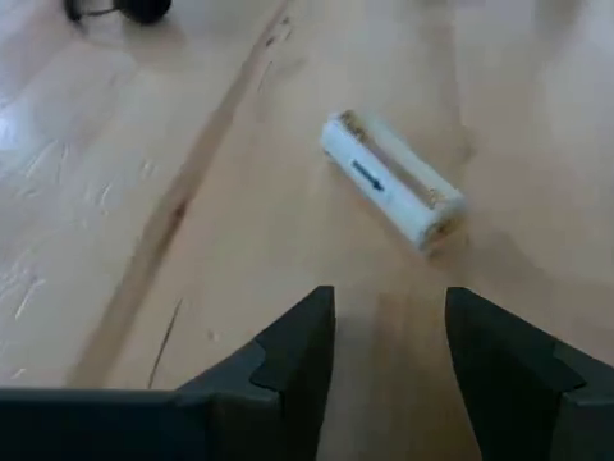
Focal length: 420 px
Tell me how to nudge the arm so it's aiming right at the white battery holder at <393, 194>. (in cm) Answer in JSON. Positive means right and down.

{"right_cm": 0.2, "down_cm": -2.5}

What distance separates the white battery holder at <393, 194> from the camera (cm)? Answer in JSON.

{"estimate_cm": 12.0}

